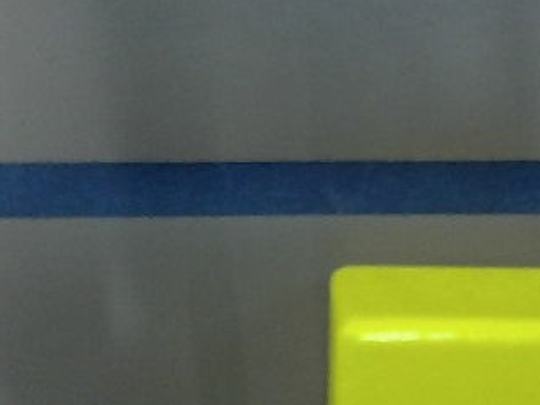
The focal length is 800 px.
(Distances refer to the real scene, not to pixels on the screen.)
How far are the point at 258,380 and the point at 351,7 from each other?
0.077 meters

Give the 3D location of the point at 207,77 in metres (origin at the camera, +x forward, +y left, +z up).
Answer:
(0.158, 0.012, 0.024)

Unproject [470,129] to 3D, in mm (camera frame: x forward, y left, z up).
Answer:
(156, -40, 15)

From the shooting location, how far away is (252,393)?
164 mm

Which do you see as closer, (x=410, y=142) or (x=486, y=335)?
(x=486, y=335)

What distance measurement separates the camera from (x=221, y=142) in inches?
6.29

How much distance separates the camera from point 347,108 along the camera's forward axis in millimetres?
157

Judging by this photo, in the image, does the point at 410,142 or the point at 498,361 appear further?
the point at 410,142

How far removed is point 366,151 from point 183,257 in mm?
42

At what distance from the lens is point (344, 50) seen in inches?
6.14

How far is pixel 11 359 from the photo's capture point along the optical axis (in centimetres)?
16.7

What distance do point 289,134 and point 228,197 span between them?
17 millimetres

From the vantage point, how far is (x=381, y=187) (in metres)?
0.158

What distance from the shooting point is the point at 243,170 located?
0.159 m

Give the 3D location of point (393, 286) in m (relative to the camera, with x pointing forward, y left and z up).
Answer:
(0.132, -0.021, -0.014)

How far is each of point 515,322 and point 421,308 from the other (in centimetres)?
1.4

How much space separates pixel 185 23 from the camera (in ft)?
0.517

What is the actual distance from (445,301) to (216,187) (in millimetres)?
59

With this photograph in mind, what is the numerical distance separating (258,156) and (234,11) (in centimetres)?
2.8

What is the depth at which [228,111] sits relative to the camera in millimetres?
159

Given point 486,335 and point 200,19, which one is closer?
point 486,335
